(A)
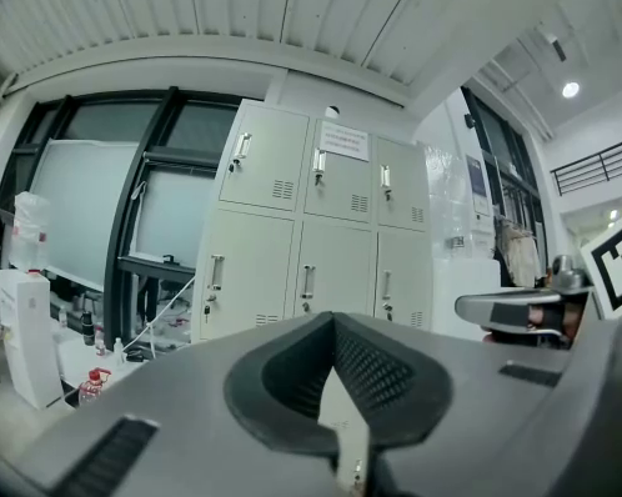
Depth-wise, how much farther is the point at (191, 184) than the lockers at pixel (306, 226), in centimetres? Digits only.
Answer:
64.3
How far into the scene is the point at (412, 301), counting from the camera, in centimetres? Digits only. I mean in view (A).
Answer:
70.6
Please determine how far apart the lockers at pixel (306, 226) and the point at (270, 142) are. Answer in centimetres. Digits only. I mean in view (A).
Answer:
34.6
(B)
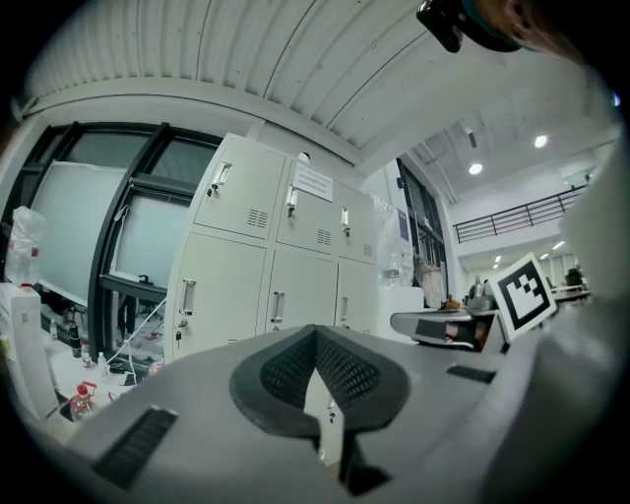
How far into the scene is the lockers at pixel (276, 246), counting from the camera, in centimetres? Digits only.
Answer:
53.6
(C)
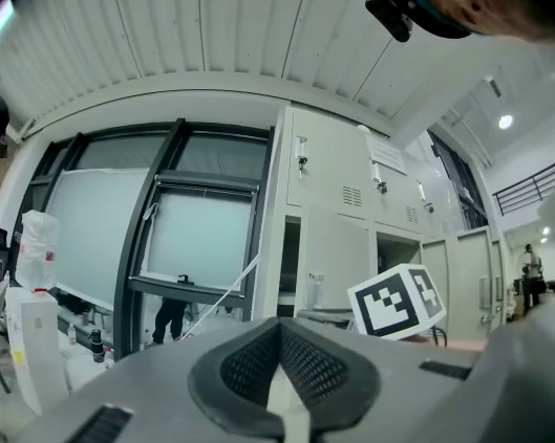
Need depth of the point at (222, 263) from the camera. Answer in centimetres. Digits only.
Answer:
106.5
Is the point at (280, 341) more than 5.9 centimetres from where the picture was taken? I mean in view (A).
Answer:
yes
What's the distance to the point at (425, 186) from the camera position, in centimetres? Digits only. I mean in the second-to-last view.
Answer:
426.3
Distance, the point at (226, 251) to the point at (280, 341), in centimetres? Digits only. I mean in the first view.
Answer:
56.6
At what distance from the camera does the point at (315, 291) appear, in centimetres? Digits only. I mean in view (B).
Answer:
58.2
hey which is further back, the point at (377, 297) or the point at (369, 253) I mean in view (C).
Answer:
point at (369, 253)
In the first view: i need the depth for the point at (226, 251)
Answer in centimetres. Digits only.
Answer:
58.8
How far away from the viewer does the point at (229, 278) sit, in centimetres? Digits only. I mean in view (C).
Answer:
103.8
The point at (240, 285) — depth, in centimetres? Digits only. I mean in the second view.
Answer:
45.0
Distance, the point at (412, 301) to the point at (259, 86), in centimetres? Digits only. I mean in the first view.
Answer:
188.8
